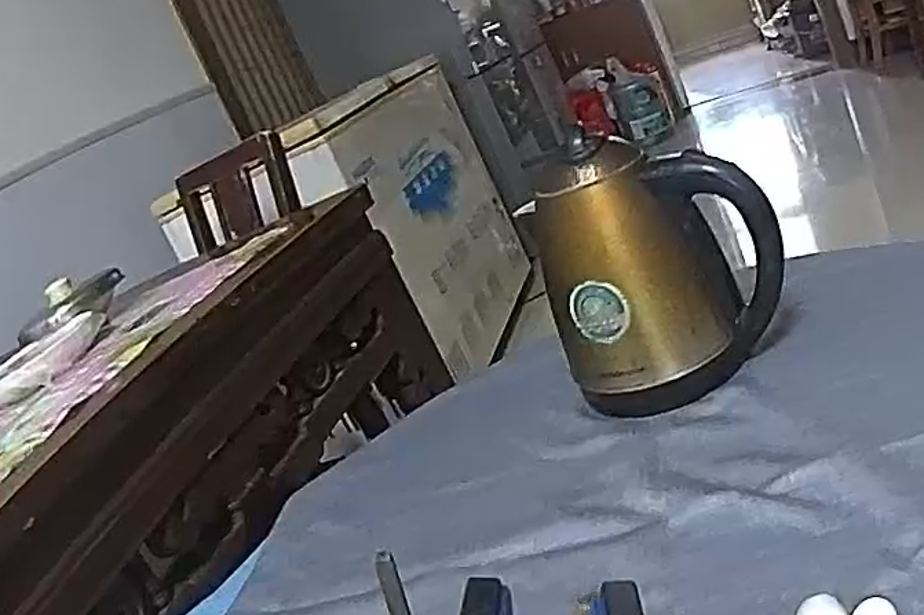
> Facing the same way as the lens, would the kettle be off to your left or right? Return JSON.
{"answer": "right"}
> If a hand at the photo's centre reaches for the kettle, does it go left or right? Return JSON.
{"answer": "right"}
